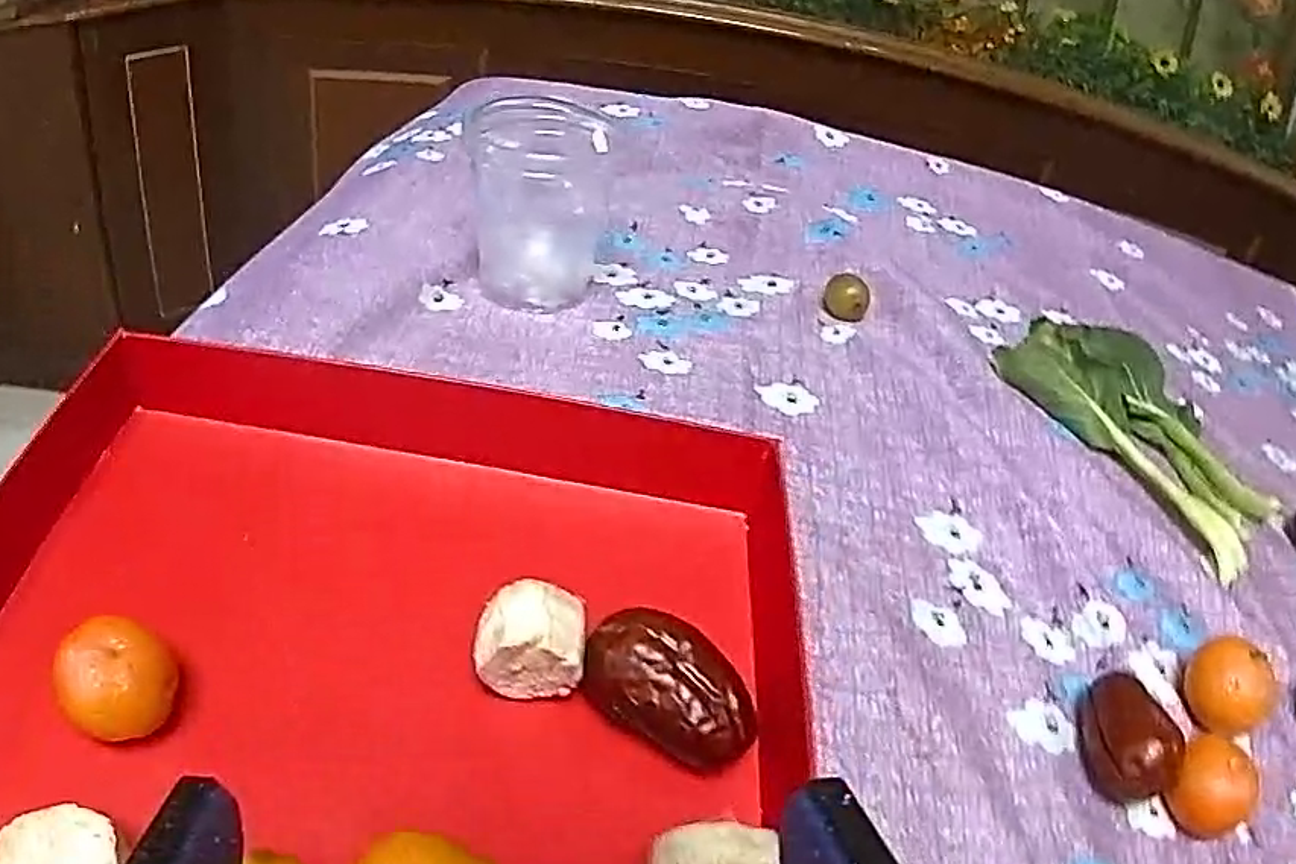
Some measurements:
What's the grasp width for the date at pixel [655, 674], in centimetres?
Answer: 3.2 centimetres
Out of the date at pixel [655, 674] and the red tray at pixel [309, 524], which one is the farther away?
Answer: the red tray
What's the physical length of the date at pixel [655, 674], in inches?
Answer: 2.0 inches
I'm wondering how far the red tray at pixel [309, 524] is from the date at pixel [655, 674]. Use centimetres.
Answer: 12.5 centimetres
